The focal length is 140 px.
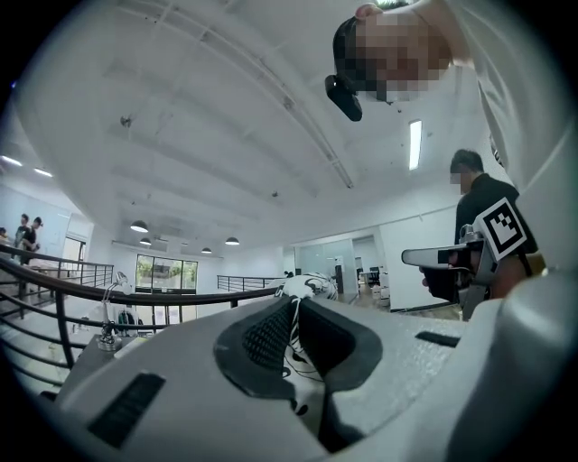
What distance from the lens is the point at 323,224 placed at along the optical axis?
4.14m

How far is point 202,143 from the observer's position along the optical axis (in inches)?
90.86

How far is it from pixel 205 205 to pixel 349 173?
4784mm

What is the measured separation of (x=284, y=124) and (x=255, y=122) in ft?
1.71

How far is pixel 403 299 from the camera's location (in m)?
2.45

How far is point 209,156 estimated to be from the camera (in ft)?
8.76

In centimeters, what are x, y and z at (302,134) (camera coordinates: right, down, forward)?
(25.0, -184.8, 233.6)

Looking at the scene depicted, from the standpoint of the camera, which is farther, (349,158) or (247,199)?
(247,199)

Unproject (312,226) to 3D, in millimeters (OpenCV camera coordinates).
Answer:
(736, -91, 4360)

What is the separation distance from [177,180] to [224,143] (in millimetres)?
2023

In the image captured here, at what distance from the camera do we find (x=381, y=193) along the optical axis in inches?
125.93

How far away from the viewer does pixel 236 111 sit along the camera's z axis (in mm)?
1782

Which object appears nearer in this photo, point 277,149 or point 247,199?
point 277,149

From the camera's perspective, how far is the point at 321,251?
562.4cm

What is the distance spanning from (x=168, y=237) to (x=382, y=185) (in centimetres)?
842.7

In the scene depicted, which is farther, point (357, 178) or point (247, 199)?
point (247, 199)

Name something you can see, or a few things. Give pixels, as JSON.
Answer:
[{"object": "patterned cloth", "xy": [307, 288]}]

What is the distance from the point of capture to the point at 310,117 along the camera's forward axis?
1795mm
